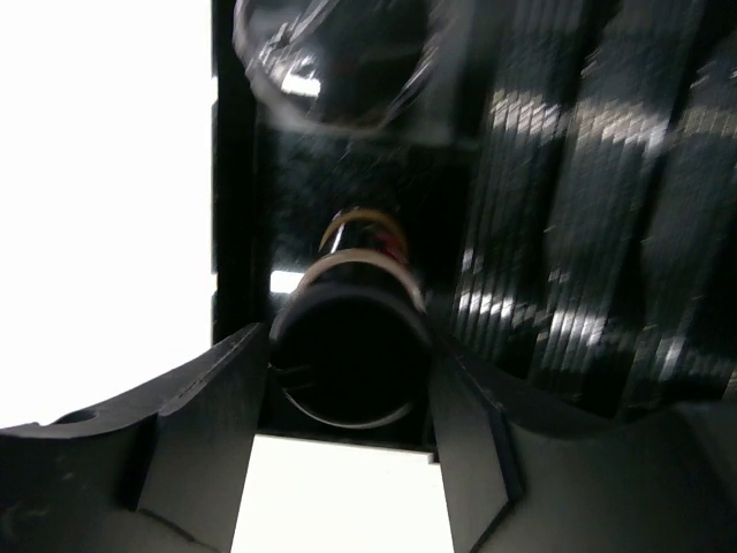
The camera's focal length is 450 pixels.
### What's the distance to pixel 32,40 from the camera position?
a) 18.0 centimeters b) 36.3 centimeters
a

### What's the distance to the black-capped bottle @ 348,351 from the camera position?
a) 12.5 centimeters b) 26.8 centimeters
a

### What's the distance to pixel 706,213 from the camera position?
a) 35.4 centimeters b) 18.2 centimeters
b

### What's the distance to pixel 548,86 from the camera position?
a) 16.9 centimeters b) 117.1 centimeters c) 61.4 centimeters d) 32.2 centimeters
a

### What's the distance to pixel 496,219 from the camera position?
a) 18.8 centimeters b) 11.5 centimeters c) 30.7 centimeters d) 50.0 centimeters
a

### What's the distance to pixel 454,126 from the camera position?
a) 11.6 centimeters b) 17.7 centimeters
b

